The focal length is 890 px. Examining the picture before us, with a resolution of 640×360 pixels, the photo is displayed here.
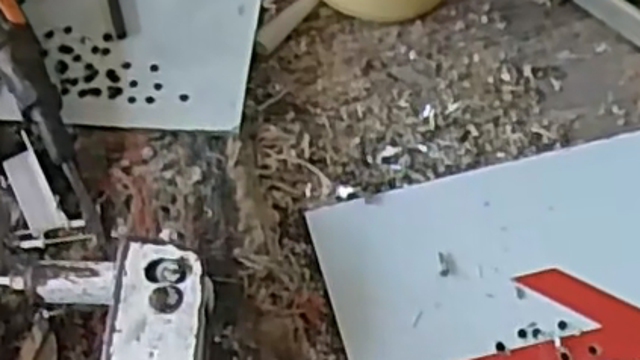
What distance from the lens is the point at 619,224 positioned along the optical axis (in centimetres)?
41.3

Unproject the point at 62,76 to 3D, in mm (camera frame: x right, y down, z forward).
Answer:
(-129, -52, 441)

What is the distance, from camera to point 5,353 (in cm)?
38.2

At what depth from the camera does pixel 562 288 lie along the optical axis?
0.40 metres

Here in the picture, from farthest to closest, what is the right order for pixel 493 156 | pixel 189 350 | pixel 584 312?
pixel 493 156, pixel 584 312, pixel 189 350

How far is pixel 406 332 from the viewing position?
0.39 metres

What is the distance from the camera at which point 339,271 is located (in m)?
0.40

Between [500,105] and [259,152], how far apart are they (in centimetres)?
12.2

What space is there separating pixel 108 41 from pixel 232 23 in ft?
0.21

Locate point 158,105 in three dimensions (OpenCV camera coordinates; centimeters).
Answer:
(-7.9, -3.7, 43.3)

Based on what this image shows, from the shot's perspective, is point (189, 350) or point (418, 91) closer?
point (189, 350)

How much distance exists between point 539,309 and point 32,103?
0.808 ft

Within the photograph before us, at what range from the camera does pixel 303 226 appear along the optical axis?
1.367 ft

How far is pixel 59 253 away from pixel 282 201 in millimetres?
105

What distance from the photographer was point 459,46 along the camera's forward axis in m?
0.47

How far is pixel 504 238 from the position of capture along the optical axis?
409 millimetres

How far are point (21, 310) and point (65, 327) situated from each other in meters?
0.03

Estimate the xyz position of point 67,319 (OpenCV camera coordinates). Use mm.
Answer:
(-110, 61, 380)

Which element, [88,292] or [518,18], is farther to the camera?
[518,18]

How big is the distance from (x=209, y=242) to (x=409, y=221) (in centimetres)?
9.2

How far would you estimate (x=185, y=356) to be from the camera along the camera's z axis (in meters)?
0.34

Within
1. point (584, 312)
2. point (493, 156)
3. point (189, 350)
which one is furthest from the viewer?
point (493, 156)
